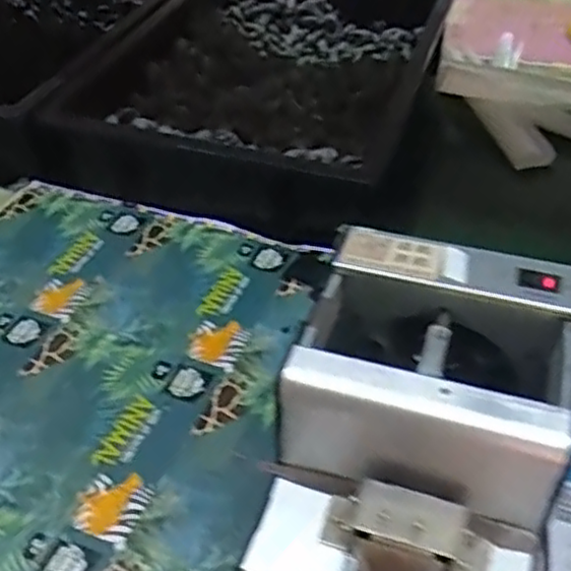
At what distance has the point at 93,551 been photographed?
0.407 metres

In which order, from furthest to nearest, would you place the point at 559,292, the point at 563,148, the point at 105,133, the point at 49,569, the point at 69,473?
1. the point at 563,148
2. the point at 105,133
3. the point at 69,473
4. the point at 49,569
5. the point at 559,292

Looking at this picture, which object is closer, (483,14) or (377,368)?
(377,368)

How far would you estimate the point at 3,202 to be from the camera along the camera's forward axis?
0.672 metres

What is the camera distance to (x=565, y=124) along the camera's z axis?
2.356ft

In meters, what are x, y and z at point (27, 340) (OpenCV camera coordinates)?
(-0.196, 0.042, 0.536)

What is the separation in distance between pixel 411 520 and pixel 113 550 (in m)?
0.194

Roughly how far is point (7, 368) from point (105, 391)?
8.2 cm

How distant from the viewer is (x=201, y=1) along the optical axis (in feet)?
2.785

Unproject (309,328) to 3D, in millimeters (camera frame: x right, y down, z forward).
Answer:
(11, 20, 336)

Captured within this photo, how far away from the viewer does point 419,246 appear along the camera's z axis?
0.373 meters

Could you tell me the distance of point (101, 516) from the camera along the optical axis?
422mm

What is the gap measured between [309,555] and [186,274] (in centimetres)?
31.0

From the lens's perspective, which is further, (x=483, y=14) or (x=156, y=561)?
(x=483, y=14)

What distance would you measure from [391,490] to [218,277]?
0.302 meters

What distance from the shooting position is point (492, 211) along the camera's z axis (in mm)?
778

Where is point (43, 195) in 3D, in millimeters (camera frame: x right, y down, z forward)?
(-231, -86, 673)

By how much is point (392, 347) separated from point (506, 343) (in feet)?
0.200

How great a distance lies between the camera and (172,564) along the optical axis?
15.71 inches

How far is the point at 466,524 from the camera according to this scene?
30.9 centimetres

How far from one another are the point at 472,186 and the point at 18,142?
1.556 ft

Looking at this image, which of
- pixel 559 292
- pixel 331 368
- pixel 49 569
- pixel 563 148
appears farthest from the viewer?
pixel 563 148

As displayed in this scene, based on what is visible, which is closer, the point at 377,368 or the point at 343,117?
the point at 377,368
